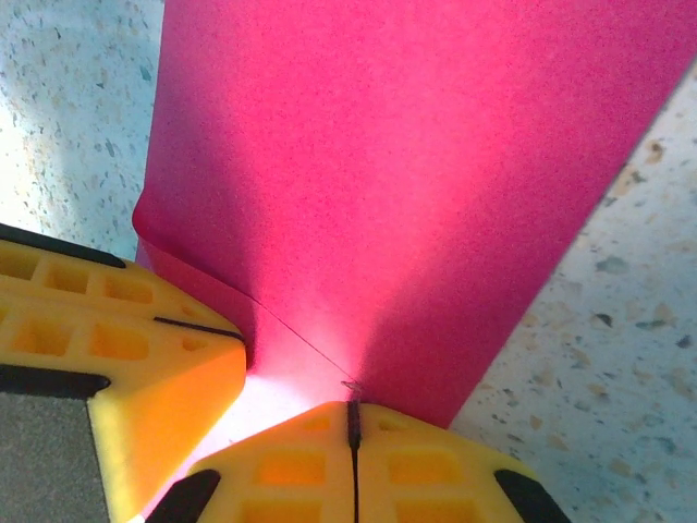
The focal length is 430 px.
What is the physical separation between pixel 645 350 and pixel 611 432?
0.049 feet

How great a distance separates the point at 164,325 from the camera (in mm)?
92

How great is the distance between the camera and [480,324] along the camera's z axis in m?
0.073

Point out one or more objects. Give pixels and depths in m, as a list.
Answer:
- paper [414, 185]: 0.073 m

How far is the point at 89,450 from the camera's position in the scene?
0.071 m

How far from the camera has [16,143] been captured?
0.144 meters

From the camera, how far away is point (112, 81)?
108 millimetres

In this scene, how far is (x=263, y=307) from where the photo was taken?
3.93 inches

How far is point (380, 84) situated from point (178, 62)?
5.2cm

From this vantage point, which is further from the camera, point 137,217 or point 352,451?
point 137,217

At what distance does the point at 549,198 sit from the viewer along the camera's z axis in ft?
0.203

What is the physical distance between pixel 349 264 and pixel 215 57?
5.2 centimetres

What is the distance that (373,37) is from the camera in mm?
70

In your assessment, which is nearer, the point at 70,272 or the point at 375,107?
the point at 375,107

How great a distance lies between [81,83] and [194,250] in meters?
0.058

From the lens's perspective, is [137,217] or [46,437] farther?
[137,217]

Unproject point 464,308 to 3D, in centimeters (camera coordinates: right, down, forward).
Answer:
(2.0, 0.7, 7.4)

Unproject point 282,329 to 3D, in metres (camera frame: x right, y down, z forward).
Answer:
(-0.016, 0.015, 0.098)
